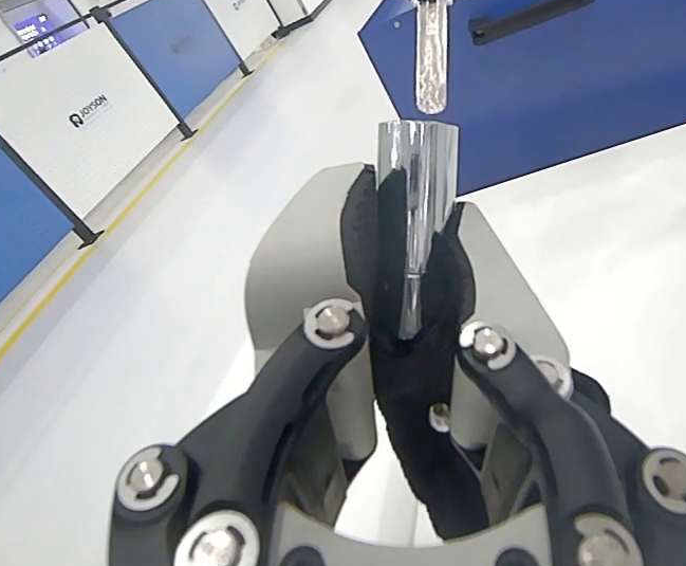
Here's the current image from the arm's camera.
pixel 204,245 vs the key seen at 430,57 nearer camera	key seen at 430,57
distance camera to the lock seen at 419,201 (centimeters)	10.9
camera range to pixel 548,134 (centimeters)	59.6
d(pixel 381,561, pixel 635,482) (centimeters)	3.8
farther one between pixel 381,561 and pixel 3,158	pixel 3,158
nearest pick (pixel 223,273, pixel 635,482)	pixel 635,482
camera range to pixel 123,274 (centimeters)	279.2
